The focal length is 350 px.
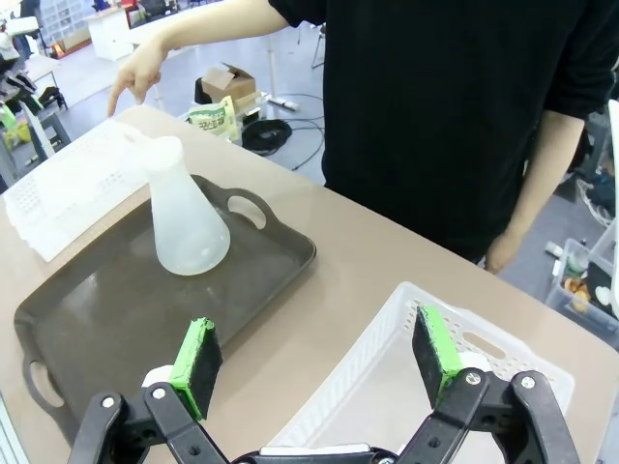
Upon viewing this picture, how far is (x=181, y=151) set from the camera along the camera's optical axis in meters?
0.36

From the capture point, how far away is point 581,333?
0.36 meters

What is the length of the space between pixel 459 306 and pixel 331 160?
0.33 metres

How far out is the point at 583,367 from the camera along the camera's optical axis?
1.073 feet

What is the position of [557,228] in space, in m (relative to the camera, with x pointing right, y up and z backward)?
(1.375, 0.070, -1.610)

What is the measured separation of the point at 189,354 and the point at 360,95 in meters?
0.44

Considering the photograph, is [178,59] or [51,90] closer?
[51,90]

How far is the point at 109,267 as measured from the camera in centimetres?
46.4

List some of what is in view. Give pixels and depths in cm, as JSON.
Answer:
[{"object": "flask", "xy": [189, 217], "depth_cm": 40.4}]

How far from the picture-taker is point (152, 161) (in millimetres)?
344

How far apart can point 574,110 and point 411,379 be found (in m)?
0.41

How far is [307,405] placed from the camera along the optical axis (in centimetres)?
27.2

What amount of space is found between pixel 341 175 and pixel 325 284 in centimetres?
23.3

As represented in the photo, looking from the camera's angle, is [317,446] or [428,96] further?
[428,96]

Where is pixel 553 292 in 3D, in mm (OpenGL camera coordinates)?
(1076, -226, -1278)

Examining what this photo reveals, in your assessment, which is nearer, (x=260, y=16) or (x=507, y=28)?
(x=507, y=28)

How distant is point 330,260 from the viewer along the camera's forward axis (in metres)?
0.46

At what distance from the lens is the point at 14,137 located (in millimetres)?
2511
